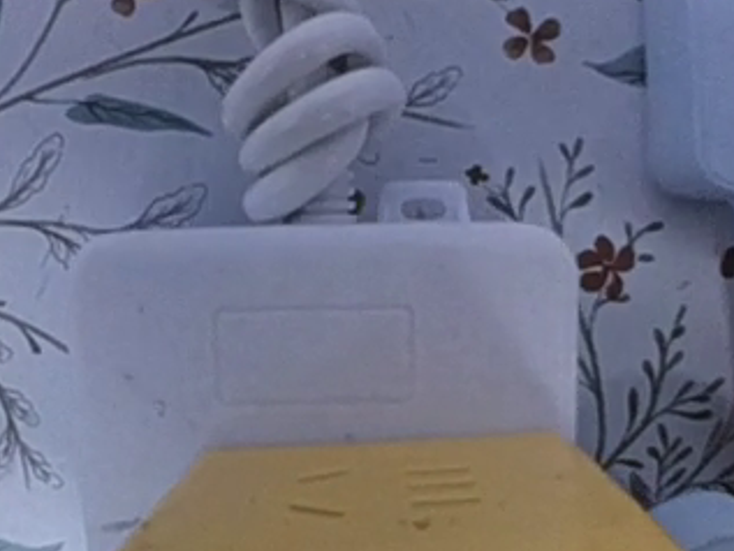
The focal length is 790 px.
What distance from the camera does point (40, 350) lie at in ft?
0.494

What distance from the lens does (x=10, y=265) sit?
0.150 metres

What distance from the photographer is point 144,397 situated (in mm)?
107

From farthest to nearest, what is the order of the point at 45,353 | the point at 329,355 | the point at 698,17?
the point at 45,353, the point at 698,17, the point at 329,355

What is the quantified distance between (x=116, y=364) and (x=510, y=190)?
0.277ft

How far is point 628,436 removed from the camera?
15.6cm

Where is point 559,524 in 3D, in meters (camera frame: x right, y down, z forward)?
(0.018, 0.023, 0.069)

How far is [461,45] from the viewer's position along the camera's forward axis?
154mm

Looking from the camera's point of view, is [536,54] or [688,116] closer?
[688,116]

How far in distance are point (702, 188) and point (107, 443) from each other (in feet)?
0.358

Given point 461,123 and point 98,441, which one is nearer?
point 98,441

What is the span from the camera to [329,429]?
10.7cm

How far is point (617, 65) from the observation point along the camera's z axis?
156mm

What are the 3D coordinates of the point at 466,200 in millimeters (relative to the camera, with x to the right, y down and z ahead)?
(19, -15, 154)

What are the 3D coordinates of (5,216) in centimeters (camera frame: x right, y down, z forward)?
(-7.4, -1.3, 15.0)

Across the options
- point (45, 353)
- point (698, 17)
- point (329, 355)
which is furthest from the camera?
point (45, 353)

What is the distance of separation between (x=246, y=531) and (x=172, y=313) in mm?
43

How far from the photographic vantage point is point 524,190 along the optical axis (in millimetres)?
155

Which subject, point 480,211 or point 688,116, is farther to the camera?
point 480,211

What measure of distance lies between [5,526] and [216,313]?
0.278 feet

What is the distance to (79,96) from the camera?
0.496 feet

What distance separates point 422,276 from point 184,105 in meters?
0.072

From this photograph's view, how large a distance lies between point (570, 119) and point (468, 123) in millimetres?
21
